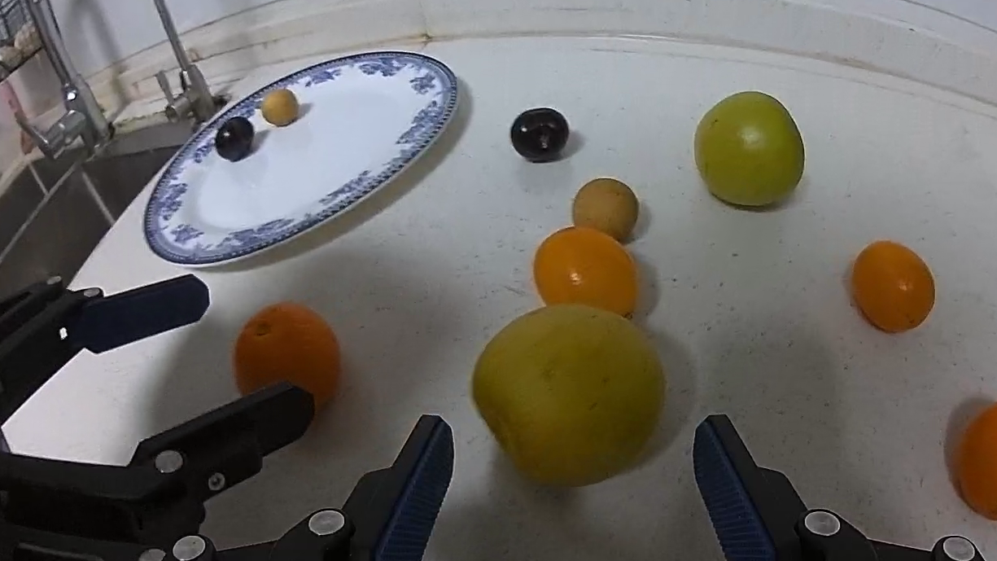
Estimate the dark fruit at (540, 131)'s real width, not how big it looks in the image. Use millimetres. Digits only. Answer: 28
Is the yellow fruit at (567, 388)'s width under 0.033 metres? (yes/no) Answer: No.
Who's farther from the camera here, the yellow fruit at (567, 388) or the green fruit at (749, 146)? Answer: green fruit
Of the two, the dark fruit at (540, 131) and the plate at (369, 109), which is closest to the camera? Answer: dark fruit
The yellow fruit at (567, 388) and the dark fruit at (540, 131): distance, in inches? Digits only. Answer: 6.0
